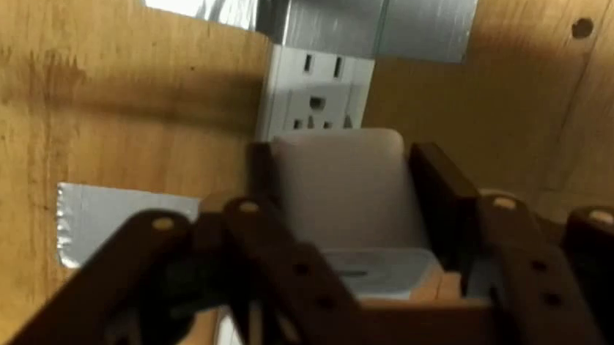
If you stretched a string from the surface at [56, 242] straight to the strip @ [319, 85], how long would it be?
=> Around 6.3 in.
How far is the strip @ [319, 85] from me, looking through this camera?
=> It's roughly 9.1 in from the lens.
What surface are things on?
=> They are on a brown wooden surface with visible grain.
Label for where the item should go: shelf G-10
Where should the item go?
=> It should go to shelf G-10.
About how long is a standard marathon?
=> About 42 kilometers
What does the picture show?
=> A dark gripper is grasping a pale, boxy object over a wooden surface, with a white outlet strip and pieces of silver tape nearby.
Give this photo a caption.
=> A dark robotic gripper holds a white block-shaped object near a white power strip.
